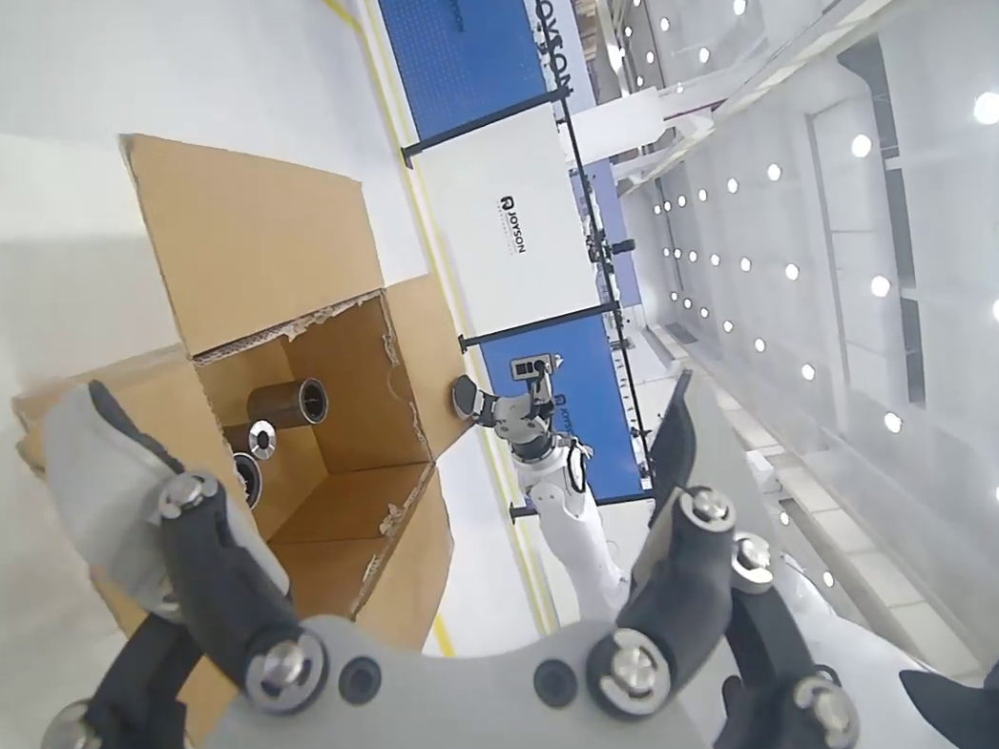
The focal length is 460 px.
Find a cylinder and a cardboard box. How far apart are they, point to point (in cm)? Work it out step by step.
Cylinder: at (290, 405), depth ~ 47.7 cm
Cardboard box: at (264, 251), depth ~ 31.4 cm
Gap across the image ~ 12.9 cm
Depth gap = 47.7 - 31.4 = 16.3 cm
Total distance = sqrt(gap across the image**2 + depth gap**2) = sqrt(12.9**2 + 16.3**2) = 20.8 cm
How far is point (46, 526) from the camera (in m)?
0.287
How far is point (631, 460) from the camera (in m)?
3.338
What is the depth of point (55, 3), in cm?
96.2
